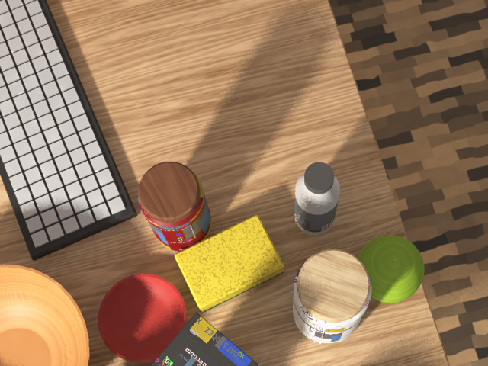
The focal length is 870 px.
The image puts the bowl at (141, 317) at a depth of 97 centimeters.
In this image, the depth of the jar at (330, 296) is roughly 82 centimeters.
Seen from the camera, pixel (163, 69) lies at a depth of 107 centimeters.
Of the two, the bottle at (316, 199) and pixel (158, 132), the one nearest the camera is the bottle at (316, 199).
